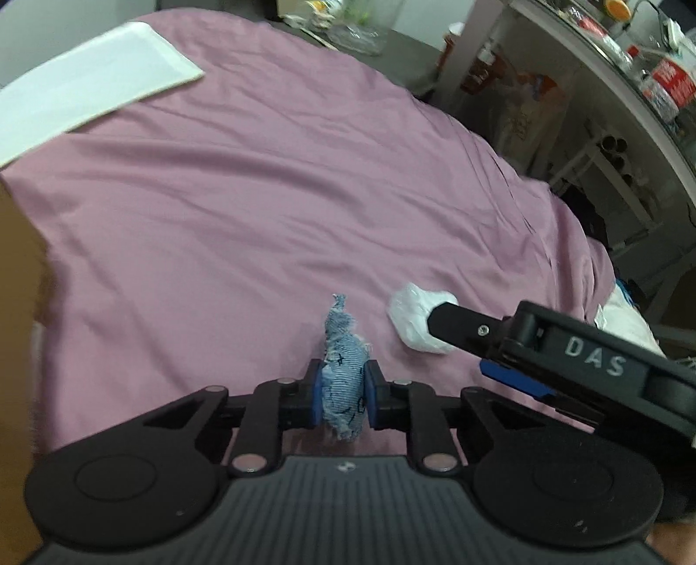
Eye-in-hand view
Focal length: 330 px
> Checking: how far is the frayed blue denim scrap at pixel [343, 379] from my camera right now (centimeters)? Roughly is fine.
The frayed blue denim scrap at pixel [343, 379] sits about 13 centimeters away.
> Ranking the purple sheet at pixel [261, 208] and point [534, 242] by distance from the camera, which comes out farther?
Point [534, 242] is further away.
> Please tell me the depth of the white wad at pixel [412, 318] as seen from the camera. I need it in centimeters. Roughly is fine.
It's about 19 centimeters away.
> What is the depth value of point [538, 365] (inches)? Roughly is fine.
Around 3 inches.
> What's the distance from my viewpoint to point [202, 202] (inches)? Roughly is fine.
8 inches, roughly.
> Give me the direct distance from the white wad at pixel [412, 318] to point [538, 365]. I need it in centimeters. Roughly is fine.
Just about 11 centimeters.
